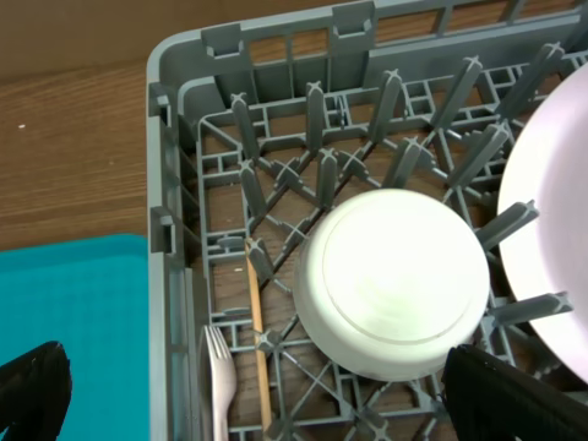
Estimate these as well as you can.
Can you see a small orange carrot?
Nope
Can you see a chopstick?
Yep
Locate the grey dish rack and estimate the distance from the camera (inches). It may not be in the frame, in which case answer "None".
164,146, 10.3 in
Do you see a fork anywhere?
Yep
